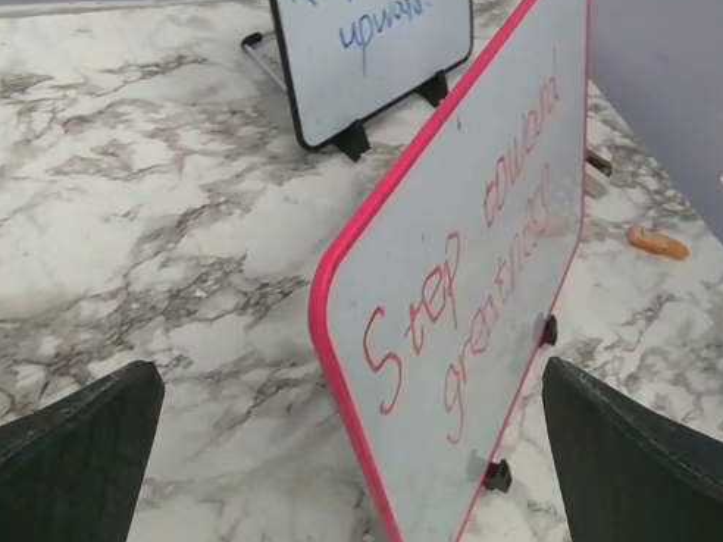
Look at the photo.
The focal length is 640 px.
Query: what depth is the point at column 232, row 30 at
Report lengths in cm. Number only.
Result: 65.7
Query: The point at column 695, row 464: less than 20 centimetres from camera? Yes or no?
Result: Yes.
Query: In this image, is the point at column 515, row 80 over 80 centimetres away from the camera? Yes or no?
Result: No.
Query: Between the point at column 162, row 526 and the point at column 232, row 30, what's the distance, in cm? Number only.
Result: 48.1
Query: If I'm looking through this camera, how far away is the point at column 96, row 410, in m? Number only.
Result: 0.112
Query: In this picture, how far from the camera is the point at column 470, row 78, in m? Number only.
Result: 0.320
